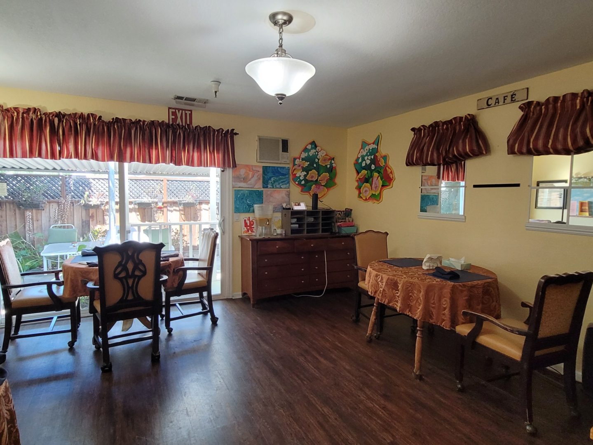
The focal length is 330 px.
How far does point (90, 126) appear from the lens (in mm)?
3523

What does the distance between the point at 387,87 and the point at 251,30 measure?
1.58 metres

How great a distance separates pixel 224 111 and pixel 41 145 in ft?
6.42

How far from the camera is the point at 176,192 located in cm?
433

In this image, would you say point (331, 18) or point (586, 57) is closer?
point (331, 18)

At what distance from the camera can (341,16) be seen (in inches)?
76.9

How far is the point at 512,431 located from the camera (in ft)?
6.47

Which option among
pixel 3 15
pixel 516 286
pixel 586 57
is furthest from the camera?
pixel 516 286

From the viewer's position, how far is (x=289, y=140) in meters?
4.68

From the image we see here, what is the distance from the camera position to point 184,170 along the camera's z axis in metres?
4.30

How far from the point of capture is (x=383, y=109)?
3980mm

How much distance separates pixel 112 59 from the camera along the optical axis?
2566mm

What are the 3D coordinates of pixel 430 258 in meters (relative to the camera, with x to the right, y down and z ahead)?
(1.21, 0.33, 2.97)

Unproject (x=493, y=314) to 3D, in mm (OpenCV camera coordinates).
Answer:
(1527, 715, 2559)

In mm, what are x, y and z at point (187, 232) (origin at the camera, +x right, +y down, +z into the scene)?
(-1479, 140, 4473)

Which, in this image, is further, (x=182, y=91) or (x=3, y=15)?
(x=182, y=91)

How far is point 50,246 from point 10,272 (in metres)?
0.94

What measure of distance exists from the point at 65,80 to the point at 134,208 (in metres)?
1.53

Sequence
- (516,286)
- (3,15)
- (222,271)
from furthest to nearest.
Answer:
(222,271) > (516,286) > (3,15)

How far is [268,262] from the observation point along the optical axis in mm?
4121

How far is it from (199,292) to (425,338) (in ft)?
7.82

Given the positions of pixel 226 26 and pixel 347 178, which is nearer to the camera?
pixel 226 26

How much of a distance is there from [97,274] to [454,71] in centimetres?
351
